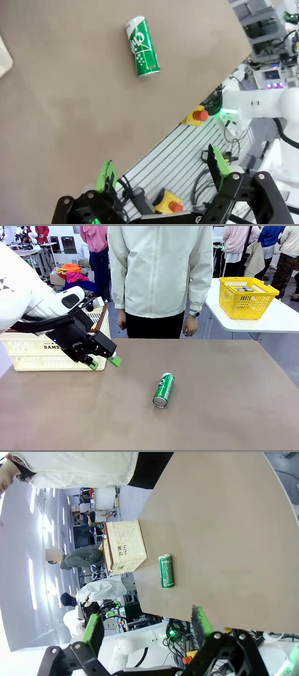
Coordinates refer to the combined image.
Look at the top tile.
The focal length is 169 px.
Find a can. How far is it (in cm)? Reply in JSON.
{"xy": [143, 47], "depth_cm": 33.9}
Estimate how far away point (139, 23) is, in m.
0.332
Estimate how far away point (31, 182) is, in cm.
27.9
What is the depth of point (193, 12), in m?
0.468
